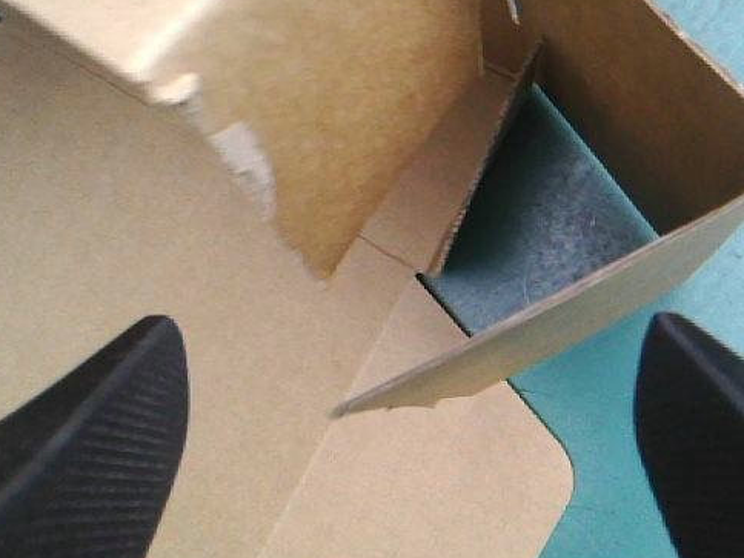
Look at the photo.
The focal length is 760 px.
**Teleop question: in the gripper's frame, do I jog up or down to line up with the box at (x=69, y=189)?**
down

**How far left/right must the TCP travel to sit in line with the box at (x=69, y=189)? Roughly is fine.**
17 centimetres to the left

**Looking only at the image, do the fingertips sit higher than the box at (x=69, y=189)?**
no

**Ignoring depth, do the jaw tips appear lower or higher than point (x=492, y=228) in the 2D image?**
lower

